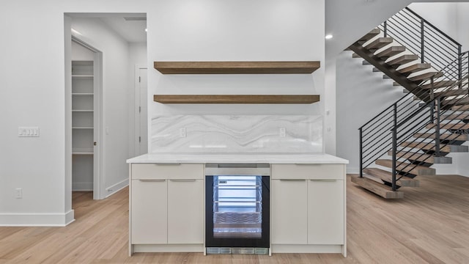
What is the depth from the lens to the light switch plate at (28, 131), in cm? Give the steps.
Edges: (18, 131), (39, 131)
Physical size parallel to the image plane ≈ 24.9 cm
Size in the image = 39 - 18 = 21 px
Focal length ≈ 270 px
Distance = focal length * physical size / size in the image = 270 * 24.9 / 21 = 320.1 cm
